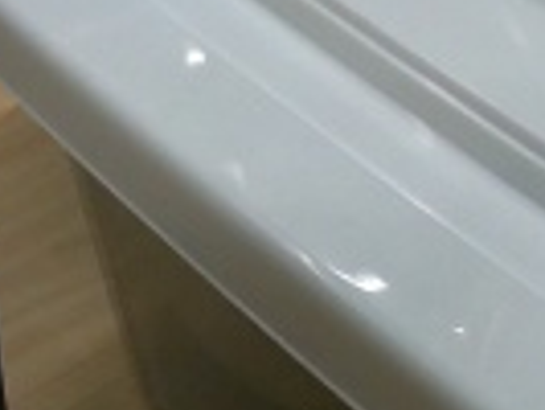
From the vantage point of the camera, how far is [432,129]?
0.126 m

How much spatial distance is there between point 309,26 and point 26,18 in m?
0.042

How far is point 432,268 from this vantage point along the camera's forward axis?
9.1 centimetres

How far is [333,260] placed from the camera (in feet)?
0.300

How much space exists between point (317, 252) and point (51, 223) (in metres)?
0.189

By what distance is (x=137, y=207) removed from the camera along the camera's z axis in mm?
110

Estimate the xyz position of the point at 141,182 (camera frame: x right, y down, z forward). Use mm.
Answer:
(-15, -3, 106)

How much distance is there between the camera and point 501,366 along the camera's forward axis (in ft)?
0.274

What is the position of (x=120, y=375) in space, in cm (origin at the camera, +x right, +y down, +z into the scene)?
(-3.9, 4.5, 23.5)

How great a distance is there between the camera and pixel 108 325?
0.803 feet

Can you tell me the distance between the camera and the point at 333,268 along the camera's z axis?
0.091 meters

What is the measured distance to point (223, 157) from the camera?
0.101m

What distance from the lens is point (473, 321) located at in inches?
3.42

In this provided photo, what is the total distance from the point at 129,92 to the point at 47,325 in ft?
0.492

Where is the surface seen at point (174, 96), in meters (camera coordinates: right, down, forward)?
(-0.011, -0.013, 0.108)
